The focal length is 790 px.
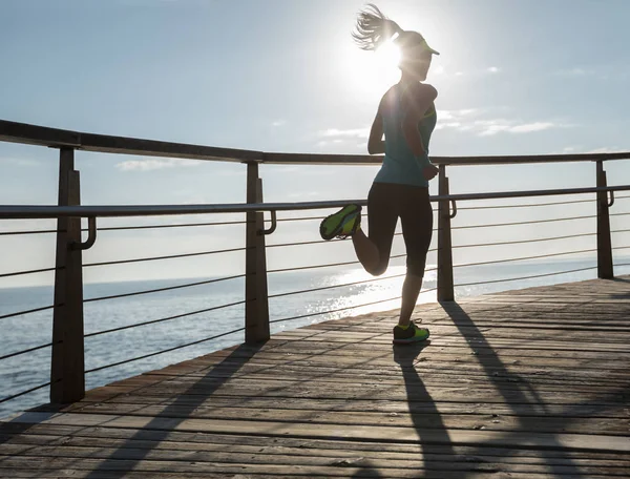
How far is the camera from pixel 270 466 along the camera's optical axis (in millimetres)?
2312

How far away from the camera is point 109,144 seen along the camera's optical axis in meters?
3.30

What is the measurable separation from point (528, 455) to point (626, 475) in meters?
0.30

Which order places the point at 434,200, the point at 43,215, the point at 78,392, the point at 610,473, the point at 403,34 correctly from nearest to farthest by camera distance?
the point at 610,473, the point at 43,215, the point at 78,392, the point at 403,34, the point at 434,200

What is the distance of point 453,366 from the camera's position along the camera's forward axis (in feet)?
12.2

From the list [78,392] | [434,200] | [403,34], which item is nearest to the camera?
[78,392]

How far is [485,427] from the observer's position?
2.69 m

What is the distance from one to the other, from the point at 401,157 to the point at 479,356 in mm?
1073

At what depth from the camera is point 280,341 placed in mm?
4477

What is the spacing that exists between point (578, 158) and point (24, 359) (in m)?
73.2

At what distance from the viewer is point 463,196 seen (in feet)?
18.3

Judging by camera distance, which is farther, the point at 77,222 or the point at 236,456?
the point at 77,222

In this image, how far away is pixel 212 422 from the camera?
2.85 metres

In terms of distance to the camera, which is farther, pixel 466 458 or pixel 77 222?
pixel 77 222

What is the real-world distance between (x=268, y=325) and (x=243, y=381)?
104 centimetres

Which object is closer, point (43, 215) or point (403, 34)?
point (43, 215)

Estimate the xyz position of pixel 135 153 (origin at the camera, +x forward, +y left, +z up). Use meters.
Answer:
(3.54, 0.81, 0.39)

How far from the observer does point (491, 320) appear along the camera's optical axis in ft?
16.5

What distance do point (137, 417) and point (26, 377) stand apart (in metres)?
56.2

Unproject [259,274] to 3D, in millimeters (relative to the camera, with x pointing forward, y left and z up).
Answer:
(4426, 310, -198)

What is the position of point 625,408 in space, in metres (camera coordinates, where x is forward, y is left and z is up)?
(2.90, -1.14, -0.62)

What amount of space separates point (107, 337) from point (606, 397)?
80.4m

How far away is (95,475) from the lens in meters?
2.29
